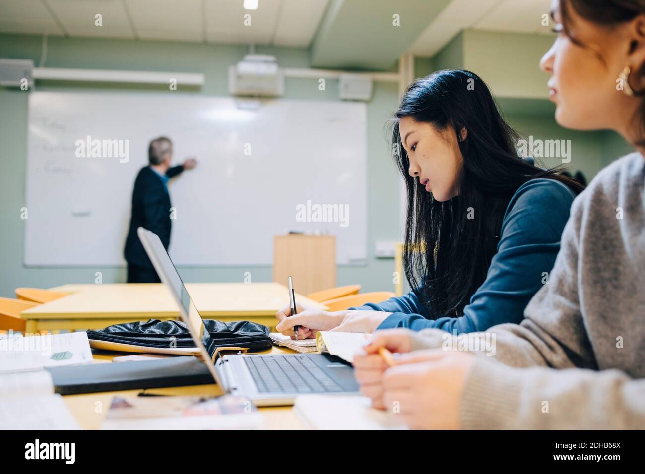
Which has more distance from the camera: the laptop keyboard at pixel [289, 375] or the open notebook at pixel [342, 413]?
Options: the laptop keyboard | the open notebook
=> the laptop keyboard
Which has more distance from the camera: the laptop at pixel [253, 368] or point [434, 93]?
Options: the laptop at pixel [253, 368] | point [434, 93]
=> point [434, 93]
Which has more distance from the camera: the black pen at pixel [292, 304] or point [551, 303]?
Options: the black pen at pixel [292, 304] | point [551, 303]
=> the black pen at pixel [292, 304]
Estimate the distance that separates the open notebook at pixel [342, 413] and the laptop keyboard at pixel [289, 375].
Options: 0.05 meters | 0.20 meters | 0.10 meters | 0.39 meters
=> 0.20 meters
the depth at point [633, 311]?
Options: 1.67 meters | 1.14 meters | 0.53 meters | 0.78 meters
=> 0.78 meters
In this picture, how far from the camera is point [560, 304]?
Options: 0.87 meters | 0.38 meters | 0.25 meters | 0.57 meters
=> 0.87 meters
